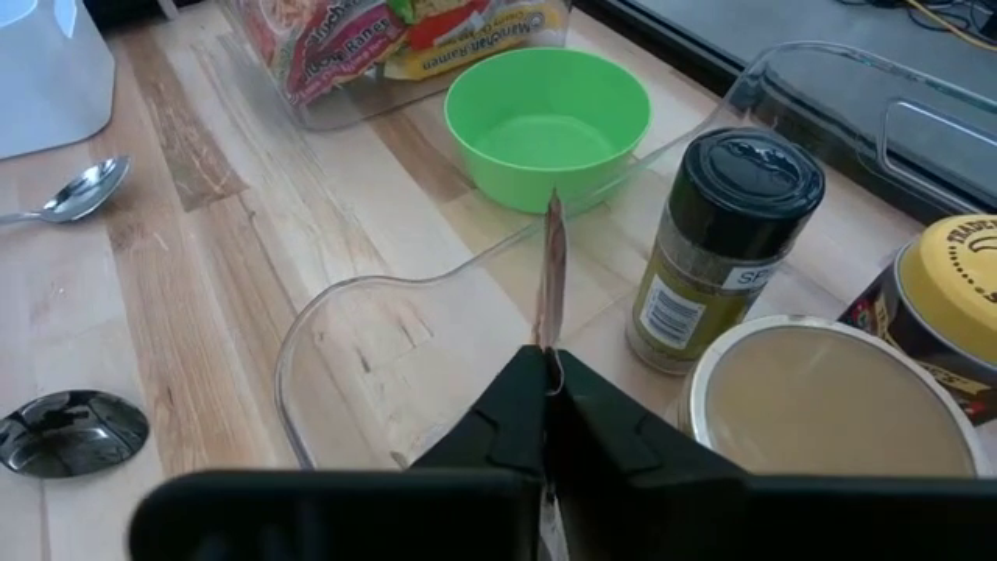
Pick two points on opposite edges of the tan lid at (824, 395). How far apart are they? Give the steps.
Physical span ≈ 5.5 cm
Opposite edges: (687, 394), (951, 396)
Span in pixels = √((951 − 687)² + (396 − 394)²) = 264 px
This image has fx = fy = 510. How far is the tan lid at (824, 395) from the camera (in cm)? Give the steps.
Depth = focal length × physical span ÷ span in pixels = 510 × 5.5 ÷ 264 = 10.6 cm
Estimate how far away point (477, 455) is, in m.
0.06
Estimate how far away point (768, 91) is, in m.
0.34
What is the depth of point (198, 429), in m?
0.23
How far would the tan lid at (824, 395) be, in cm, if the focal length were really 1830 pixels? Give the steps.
Depth = focal length × physical span ÷ span in pixels = 1830 × 5.5 ÷ 264 = 38.1 cm
